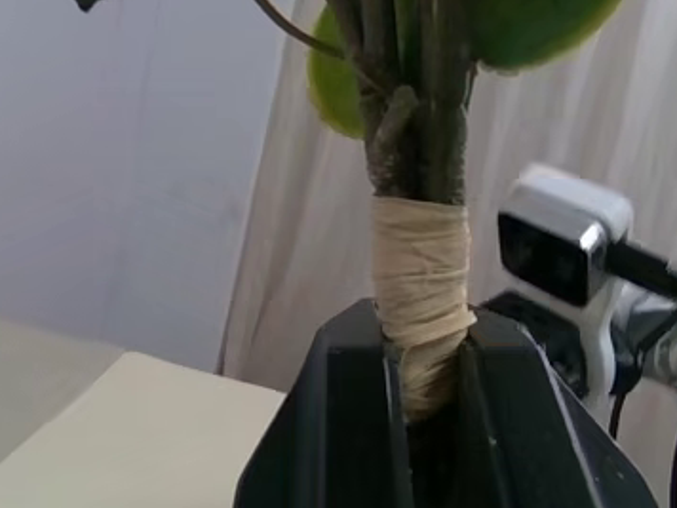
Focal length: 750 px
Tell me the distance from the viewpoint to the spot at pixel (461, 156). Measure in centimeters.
About 8.1 cm.

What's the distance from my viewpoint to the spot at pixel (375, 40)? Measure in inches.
3.3 in.

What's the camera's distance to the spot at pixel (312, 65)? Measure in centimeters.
11.0 cm or so.

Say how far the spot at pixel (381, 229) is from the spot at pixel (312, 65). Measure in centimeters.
It comes to 4.0 cm.

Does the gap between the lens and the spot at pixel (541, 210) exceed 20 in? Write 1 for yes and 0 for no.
0

